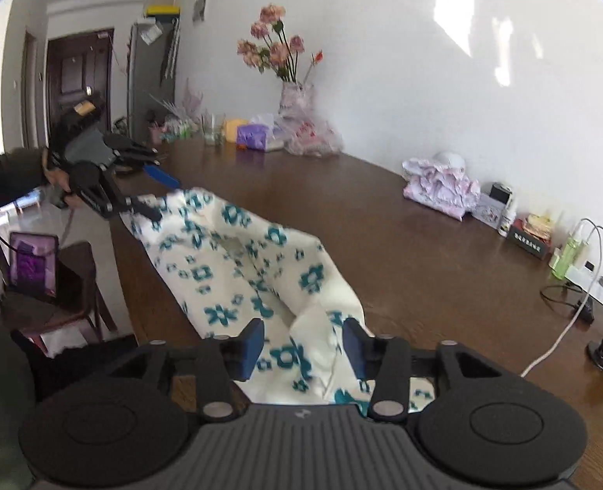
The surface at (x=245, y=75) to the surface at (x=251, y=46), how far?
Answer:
52.1 centimetres
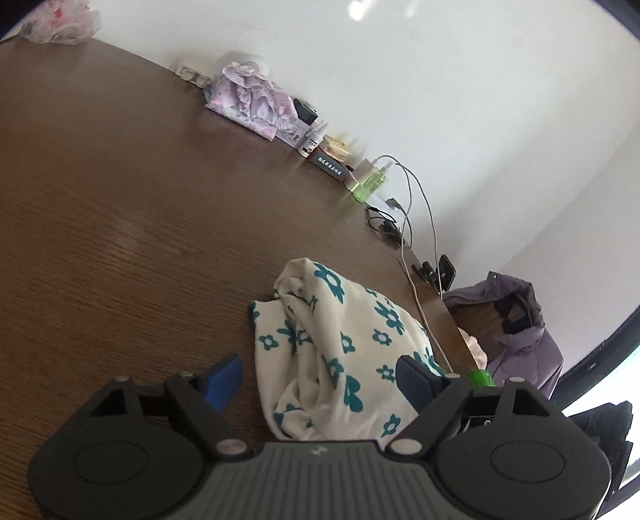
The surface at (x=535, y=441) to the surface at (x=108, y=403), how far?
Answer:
11.8 centimetres
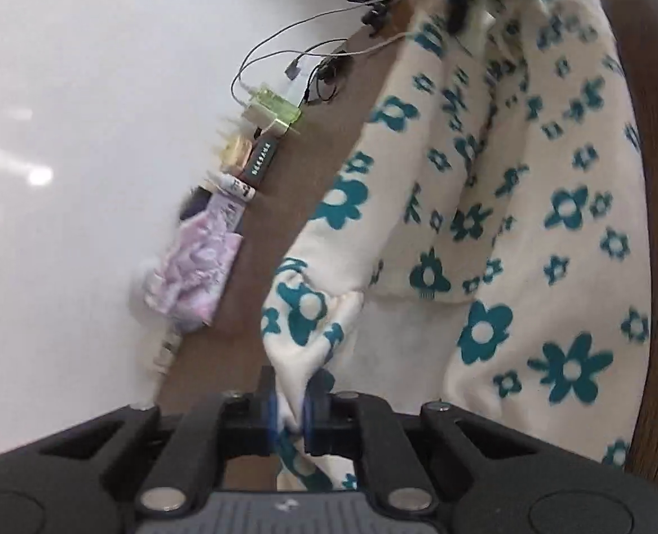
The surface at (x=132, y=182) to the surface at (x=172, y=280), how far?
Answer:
27.4 centimetres
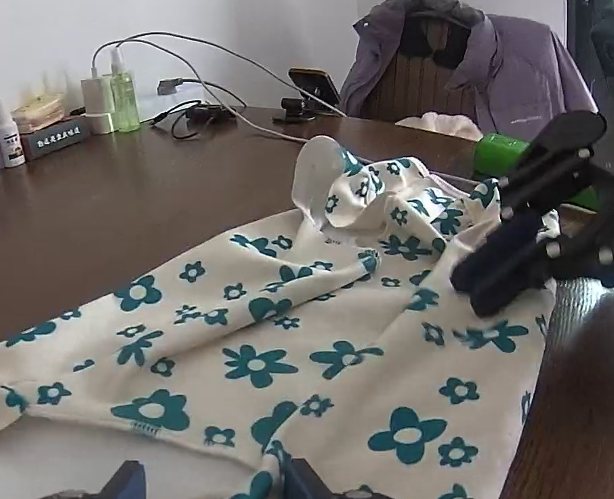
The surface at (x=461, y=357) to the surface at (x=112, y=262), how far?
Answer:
23.8 centimetres
